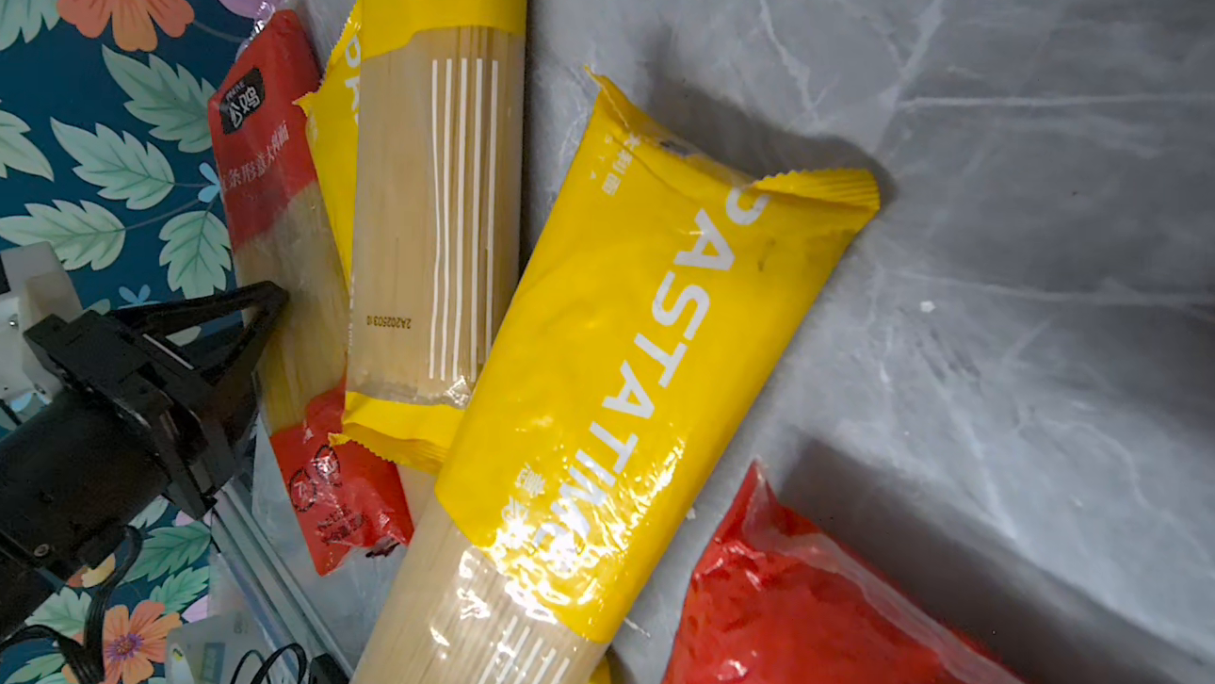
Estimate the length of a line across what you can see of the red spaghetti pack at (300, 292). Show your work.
True size ≈ 27.7 cm
Opposite edges: (249, 45), (353, 549)
Size in pixels = √((353 − 249)² + (549 − 45)²) = 515 px
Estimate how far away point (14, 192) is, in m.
0.40
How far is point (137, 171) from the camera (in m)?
0.44
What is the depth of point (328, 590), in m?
0.42
